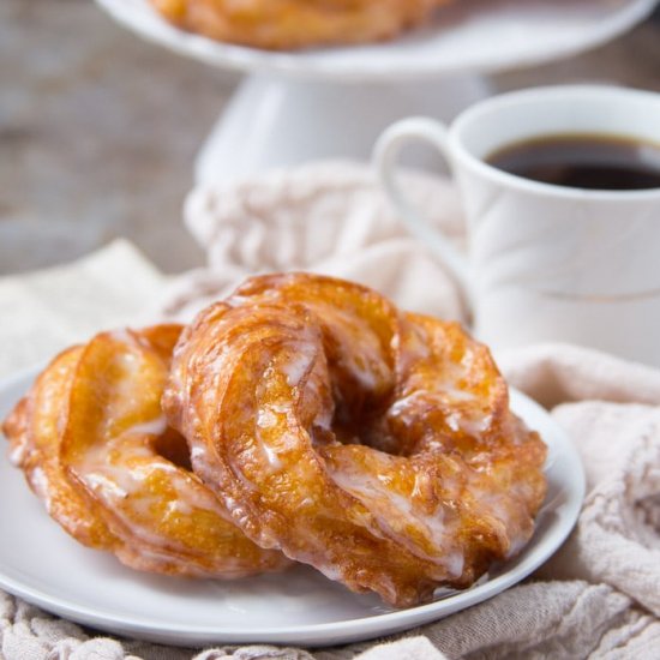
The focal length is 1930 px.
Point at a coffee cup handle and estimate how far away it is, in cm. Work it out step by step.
Location: (405, 203)
Edge pixels: (395, 124), (469, 311)
Span in pixels = √((469 - 395)² + (311 - 124)²) = 201 px
True span ≈ 5.8 cm
Depth = focal length · true span / span in pixels = 1930 · 5.8 / 201 = 55.7 cm
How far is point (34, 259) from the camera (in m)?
0.666
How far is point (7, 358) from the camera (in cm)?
54.4
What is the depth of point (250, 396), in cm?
38.6
